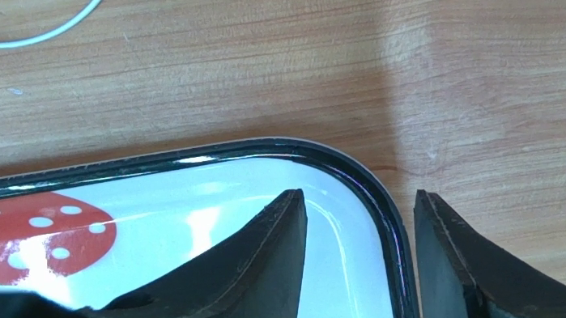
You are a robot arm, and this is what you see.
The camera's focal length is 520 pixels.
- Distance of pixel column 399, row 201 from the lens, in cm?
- about 18.5 centimetres
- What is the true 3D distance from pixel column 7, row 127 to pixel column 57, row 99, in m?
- about 0.020 metres
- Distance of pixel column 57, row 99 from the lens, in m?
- about 0.188 metres
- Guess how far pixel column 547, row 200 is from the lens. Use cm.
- about 17.9 centimetres
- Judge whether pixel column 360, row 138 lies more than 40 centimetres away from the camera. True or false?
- false
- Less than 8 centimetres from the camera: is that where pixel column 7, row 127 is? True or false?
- false
